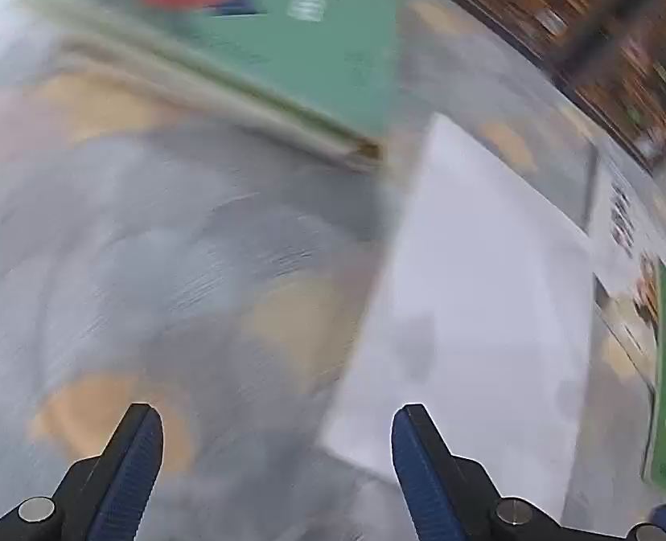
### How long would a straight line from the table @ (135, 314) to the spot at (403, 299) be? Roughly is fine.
0.13 metres

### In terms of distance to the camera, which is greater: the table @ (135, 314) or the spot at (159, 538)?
The table @ (135, 314)

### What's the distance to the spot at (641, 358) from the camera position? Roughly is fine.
0.37 metres

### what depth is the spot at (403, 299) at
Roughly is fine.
0.26 metres

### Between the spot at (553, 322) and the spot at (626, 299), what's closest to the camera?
The spot at (553, 322)

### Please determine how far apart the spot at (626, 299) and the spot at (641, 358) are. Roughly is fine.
0.05 metres

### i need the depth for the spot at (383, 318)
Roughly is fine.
0.25 metres

